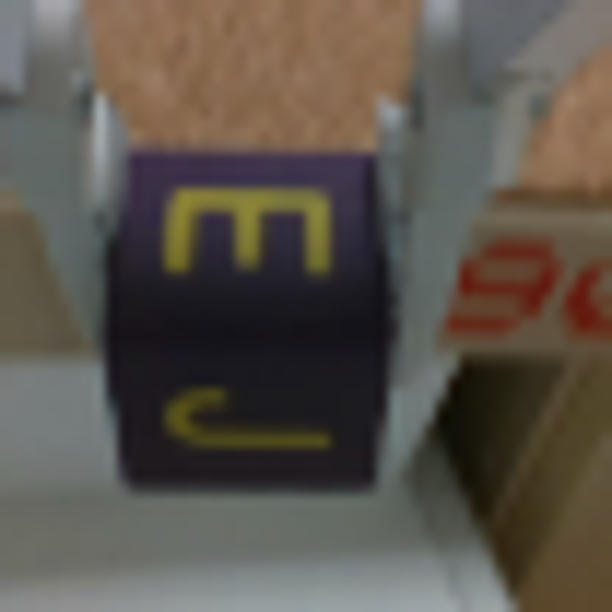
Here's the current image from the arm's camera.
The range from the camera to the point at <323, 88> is 24 centimetres.
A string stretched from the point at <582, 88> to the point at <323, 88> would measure 6 centimetres.
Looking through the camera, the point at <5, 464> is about 28 centimetres away.
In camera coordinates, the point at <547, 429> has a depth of 32 centimetres.
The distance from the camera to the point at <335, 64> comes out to 25 centimetres.
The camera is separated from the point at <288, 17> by 26 centimetres.
